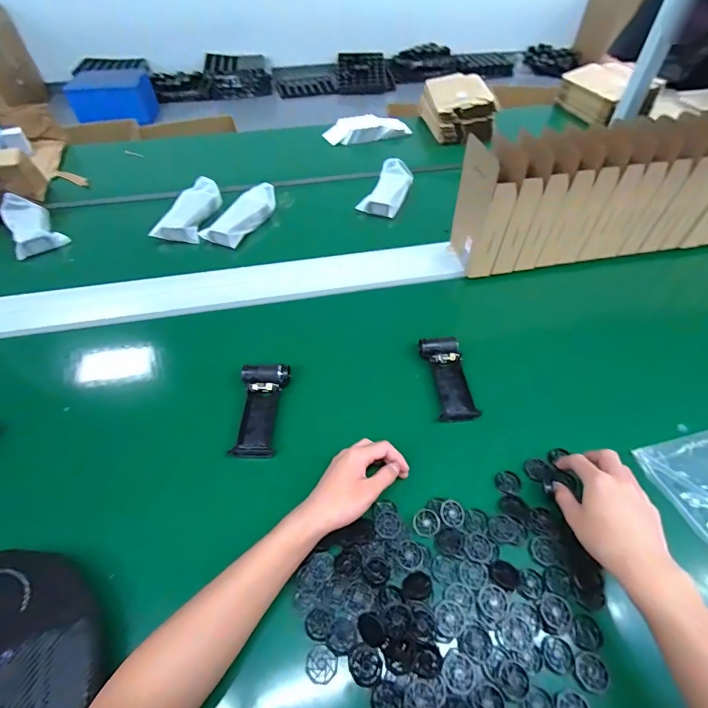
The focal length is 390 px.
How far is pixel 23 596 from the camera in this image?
0.425m

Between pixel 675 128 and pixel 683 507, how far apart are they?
59.0 centimetres

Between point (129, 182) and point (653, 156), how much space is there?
122.3 centimetres

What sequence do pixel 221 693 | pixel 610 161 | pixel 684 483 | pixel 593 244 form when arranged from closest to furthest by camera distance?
pixel 221 693
pixel 684 483
pixel 610 161
pixel 593 244

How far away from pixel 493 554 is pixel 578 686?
0.129 metres

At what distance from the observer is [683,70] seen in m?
1.478

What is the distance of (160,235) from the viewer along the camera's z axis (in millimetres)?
866

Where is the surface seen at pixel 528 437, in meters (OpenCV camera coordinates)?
(0.371, 0.178, 0.829)

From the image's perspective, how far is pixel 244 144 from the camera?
1.185 m

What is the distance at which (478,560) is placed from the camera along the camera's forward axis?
1.454 feet

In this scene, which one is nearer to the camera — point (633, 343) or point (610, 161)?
point (610, 161)

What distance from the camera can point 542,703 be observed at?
1.220ft

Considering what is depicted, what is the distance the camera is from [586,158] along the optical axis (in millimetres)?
644

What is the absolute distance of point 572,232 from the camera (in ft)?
2.435

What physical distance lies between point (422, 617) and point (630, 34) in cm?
208.9

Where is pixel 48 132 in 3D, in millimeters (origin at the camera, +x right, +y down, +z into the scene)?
(-907, -660, 1159)

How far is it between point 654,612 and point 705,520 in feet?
0.667

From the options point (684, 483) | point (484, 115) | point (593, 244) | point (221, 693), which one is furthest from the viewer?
point (484, 115)

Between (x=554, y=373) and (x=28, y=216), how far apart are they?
1.202m

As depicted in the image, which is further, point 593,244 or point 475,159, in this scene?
point 593,244

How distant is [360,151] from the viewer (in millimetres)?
1195

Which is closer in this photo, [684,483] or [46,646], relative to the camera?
[46,646]

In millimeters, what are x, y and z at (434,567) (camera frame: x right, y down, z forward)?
(91, 242, 443)
